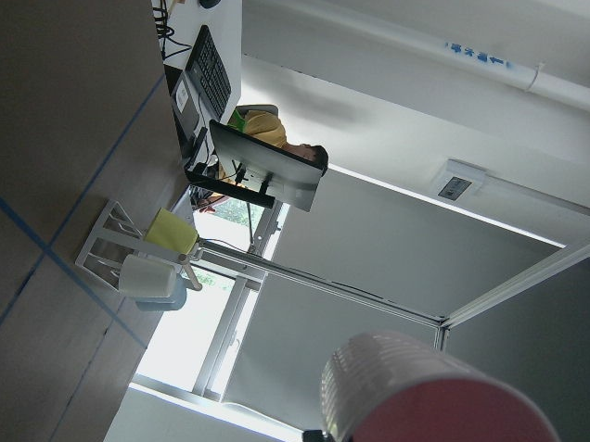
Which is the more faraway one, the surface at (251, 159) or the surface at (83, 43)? The surface at (251, 159)
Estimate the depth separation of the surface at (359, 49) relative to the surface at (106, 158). 5.8 ft
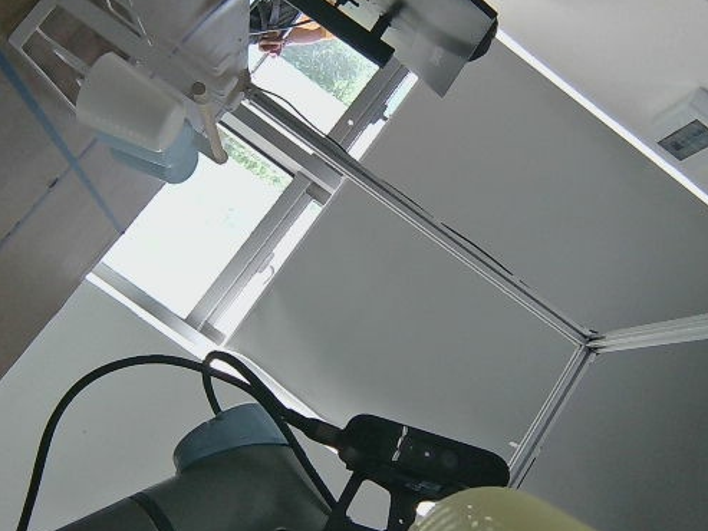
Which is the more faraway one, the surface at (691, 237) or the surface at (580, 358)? The surface at (691, 237)
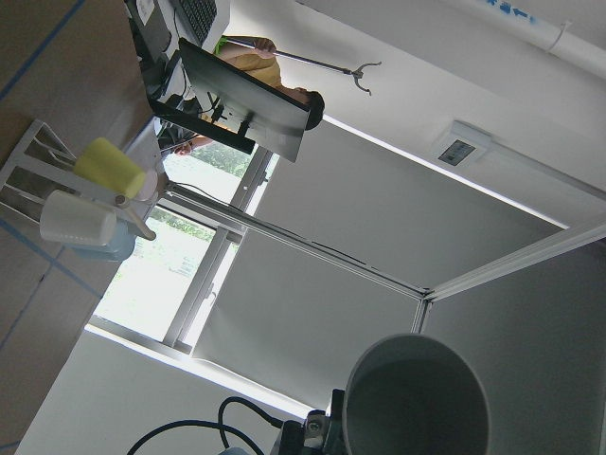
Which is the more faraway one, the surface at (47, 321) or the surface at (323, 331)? The surface at (323, 331)
